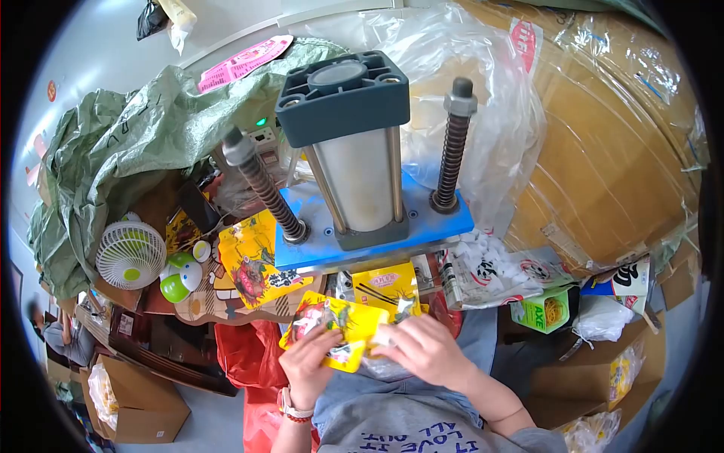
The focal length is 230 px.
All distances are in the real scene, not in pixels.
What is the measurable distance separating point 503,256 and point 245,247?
566 mm

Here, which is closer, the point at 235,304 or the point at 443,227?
the point at 443,227

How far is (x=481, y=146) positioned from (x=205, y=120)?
38.2cm

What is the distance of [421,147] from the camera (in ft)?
0.781

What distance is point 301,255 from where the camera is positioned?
0.255 meters

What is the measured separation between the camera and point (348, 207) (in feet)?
0.645

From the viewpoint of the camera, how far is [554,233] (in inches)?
9.77

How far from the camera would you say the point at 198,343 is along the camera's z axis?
115.7 centimetres

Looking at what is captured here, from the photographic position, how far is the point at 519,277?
40.2cm

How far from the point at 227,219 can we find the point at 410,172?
0.586m

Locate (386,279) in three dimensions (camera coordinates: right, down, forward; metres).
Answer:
(0.041, 0.104, 0.409)

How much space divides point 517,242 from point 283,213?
36.6 centimetres

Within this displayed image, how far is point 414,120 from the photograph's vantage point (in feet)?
0.717

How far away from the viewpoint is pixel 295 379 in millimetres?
252

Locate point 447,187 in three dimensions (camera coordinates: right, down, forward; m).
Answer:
(0.089, -0.038, 0.236)

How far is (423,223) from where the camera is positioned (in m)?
0.257

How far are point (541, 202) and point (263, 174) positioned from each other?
33.1 cm

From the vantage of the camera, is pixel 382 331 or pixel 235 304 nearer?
pixel 382 331

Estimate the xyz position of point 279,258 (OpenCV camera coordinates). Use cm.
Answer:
(-10.0, 4.3, 25.8)

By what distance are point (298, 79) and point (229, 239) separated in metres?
0.457
